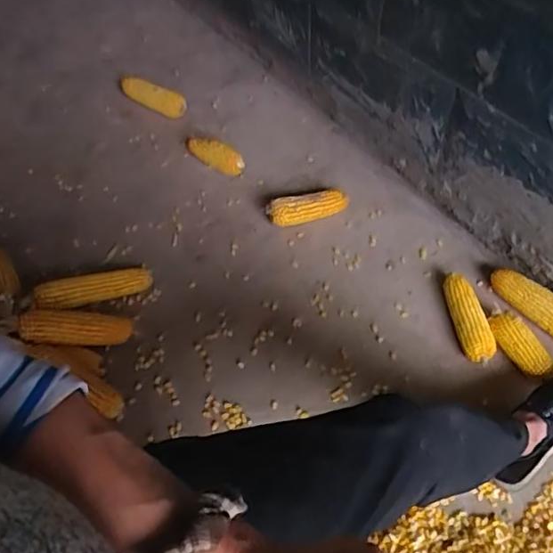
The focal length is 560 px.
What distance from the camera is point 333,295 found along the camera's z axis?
1.066 m

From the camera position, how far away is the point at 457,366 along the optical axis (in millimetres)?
959

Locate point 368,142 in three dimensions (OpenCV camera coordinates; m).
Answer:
(0.214, -0.313, 1.279)

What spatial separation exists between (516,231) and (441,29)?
37.4 centimetres

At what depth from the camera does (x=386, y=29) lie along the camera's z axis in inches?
40.57

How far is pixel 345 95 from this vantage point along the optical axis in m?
1.251

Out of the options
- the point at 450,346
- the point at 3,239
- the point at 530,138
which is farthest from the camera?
the point at 3,239

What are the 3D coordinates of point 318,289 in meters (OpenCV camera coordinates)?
(0.082, 0.026, 1.077)

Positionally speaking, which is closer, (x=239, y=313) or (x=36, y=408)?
(x=36, y=408)

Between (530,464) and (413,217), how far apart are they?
550 mm

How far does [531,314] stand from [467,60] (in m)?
0.456

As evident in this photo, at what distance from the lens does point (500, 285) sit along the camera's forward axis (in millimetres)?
1003

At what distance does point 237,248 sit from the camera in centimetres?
115.5

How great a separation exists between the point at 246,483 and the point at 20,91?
1.280m

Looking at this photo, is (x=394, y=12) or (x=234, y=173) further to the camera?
(x=234, y=173)

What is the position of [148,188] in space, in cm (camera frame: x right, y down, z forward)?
(-28.7, -19.8, 125.7)

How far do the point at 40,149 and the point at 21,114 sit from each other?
91 mm

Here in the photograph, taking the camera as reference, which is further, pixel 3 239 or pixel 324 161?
pixel 324 161

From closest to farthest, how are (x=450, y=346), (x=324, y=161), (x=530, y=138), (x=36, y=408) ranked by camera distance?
(x=36, y=408), (x=530, y=138), (x=450, y=346), (x=324, y=161)

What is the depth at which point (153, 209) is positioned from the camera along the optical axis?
1.200 m

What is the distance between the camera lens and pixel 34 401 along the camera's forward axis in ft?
0.938

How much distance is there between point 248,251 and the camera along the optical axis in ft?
3.762

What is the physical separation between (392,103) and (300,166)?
26.9 centimetres
